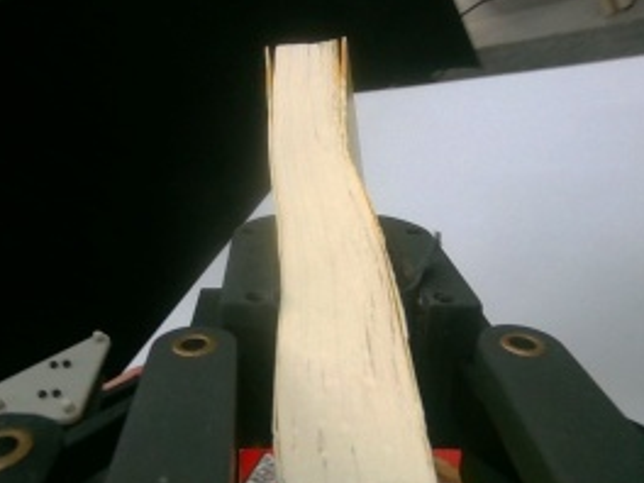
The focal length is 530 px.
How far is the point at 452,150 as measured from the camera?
0.460 metres

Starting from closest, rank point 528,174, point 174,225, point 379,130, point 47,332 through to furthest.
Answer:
point 528,174 → point 379,130 → point 47,332 → point 174,225

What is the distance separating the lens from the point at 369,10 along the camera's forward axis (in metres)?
1.470

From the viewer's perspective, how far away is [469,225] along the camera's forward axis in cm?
39.0

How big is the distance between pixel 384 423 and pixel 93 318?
1.290m

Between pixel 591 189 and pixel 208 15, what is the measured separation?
118.5cm

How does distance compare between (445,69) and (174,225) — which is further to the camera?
(445,69)

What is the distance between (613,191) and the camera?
1.113 feet

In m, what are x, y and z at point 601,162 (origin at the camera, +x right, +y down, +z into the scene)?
(0.182, -0.052, 0.360)

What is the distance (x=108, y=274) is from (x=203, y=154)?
383 millimetres

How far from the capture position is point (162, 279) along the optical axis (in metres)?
1.315

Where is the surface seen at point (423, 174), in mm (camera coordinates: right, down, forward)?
(85, -58, 460)

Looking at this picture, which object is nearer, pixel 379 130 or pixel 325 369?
pixel 325 369

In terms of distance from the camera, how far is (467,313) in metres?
0.080

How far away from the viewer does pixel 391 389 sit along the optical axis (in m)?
0.069

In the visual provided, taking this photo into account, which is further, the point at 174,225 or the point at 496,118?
the point at 174,225

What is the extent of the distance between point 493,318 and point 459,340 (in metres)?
0.263

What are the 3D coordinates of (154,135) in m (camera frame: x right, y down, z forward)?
(-0.410, -0.260, 1.260)

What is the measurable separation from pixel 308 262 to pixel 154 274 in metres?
1.289

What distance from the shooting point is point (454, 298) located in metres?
0.081

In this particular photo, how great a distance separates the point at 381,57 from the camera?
1.569m

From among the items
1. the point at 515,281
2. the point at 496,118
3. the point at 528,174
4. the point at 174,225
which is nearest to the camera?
the point at 515,281

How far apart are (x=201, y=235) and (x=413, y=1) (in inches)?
33.24
